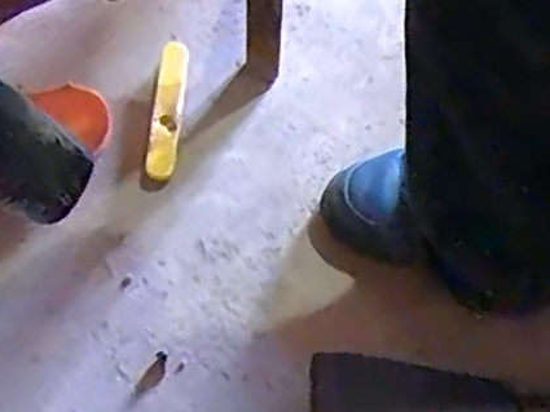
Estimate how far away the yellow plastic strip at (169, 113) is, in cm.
68.2
